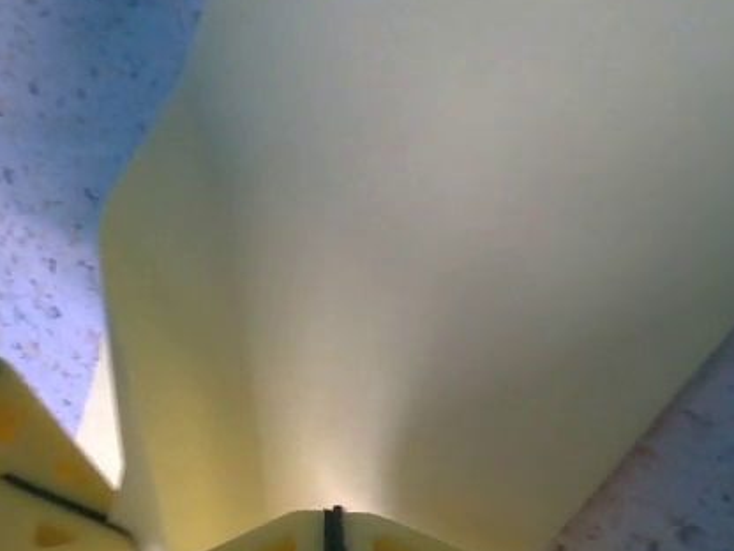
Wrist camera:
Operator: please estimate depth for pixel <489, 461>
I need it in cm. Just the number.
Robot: 9.6
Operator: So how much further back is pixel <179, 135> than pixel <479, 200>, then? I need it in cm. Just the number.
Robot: 3.6
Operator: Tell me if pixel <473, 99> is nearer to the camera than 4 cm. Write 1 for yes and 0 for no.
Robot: 0
